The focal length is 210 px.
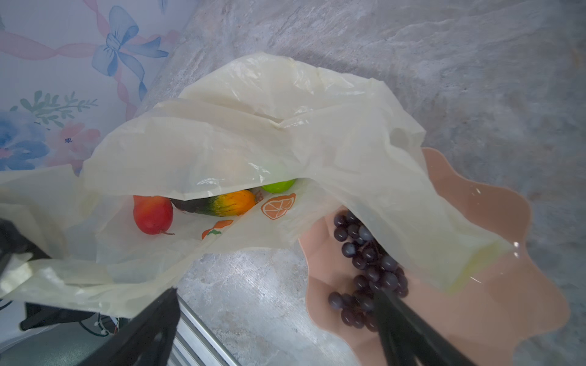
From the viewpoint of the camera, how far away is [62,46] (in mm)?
413

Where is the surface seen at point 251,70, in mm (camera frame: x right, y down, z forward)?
(-38, -154, 300)

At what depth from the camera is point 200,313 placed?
0.365m

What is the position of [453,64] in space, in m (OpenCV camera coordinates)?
(0.273, -0.172, 0.316)

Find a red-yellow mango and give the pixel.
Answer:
[153, 213]

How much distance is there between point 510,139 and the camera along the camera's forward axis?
27.8 cm

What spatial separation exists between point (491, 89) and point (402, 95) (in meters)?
0.112

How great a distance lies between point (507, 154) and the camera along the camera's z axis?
10.84 inches

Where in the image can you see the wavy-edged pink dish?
(475,301)

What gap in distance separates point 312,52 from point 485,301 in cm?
42.8

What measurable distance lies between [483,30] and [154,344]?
1.676ft

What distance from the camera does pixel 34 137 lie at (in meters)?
0.435

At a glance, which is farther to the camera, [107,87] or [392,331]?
[107,87]

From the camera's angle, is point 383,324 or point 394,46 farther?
point 394,46

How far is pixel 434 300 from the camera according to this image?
0.253m

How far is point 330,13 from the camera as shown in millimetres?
400

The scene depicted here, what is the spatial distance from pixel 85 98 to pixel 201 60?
11.13 inches

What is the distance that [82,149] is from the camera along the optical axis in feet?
1.702
